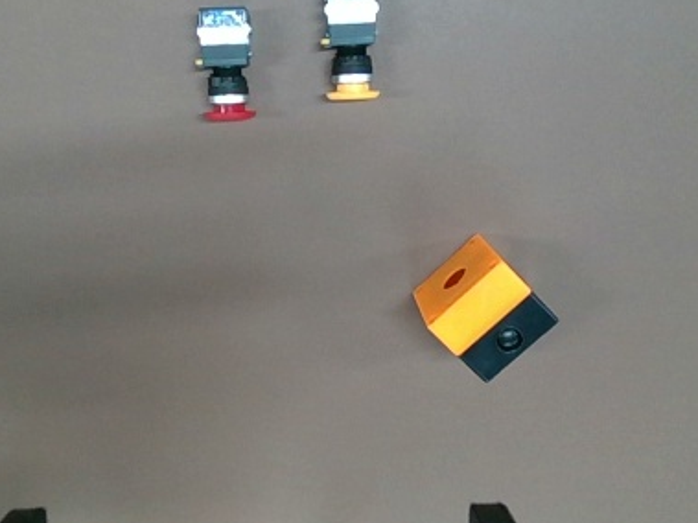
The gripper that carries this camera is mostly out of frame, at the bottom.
<question>What's the along-axis gap between the gripper tips and the orange block seen at 476,288? A rough figure will do. Spell it out.</question>
<answer>Thirty-four centimetres</answer>
<question>Looking at the gripper, is the orange block seen at 476,288 off to its left or its right?</question>
<answer>Right</answer>
